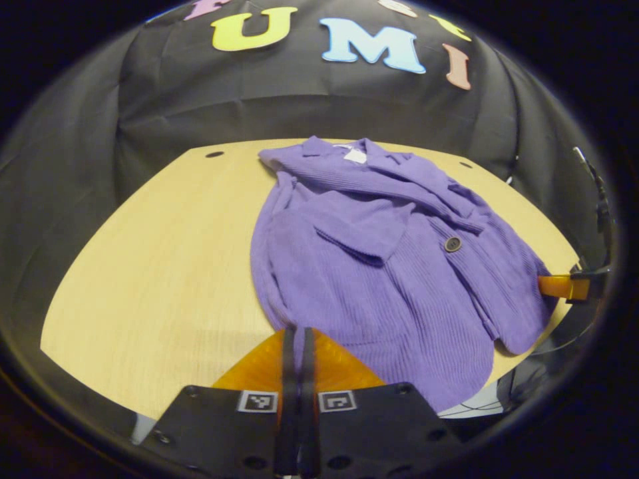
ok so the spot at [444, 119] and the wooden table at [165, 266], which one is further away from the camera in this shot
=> The spot at [444, 119]
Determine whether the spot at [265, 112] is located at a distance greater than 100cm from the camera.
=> No
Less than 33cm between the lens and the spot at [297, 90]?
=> No
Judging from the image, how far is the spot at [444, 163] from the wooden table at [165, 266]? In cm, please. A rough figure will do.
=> Approximately 85cm
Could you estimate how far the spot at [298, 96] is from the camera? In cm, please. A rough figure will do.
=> Approximately 62cm
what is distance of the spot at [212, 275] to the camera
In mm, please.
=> Approximately 207mm
